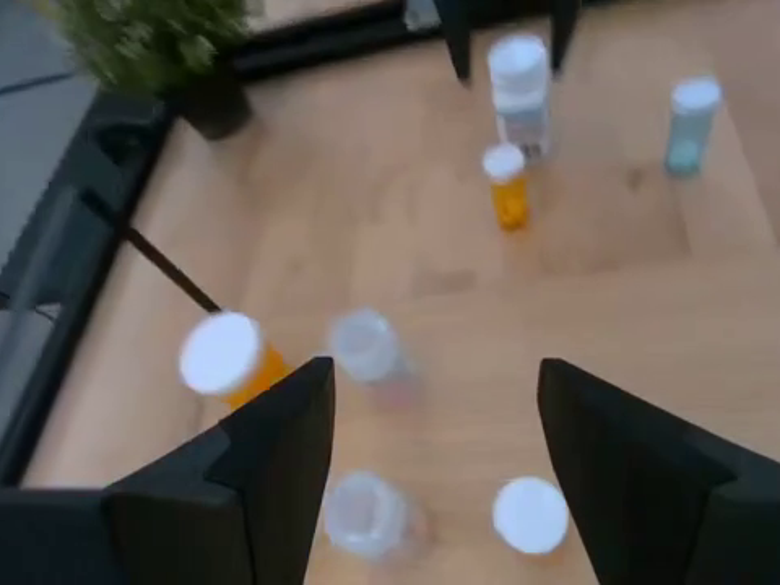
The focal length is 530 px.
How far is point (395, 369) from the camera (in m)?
0.262
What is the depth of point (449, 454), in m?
0.268
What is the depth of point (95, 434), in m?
0.403
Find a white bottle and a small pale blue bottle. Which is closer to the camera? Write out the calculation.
White bottle: at (519, 56), depth ≈ 34.9 cm
Small pale blue bottle: at (699, 91), depth ≈ 31.7 cm
Comparison: 31.7 < 34.9
Closer: small pale blue bottle
